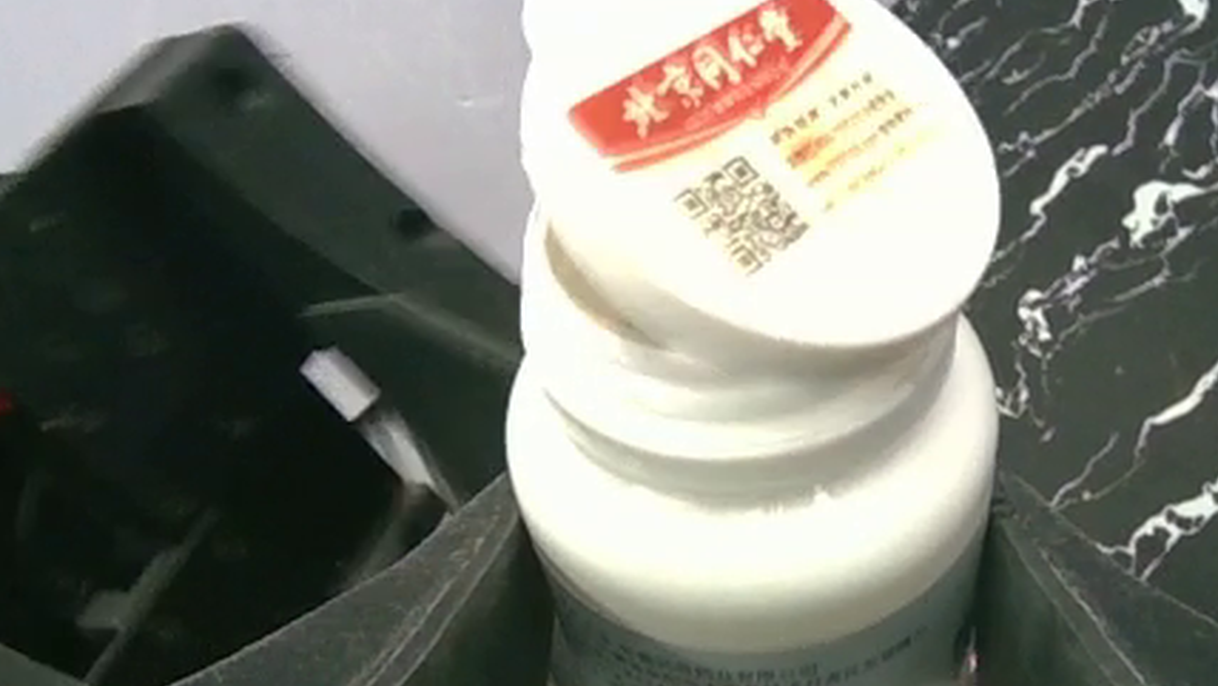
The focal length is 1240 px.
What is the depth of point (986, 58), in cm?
72.6
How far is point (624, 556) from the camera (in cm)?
11.1
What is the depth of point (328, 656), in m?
0.09
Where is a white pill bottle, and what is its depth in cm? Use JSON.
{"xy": [749, 445], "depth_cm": 10.2}
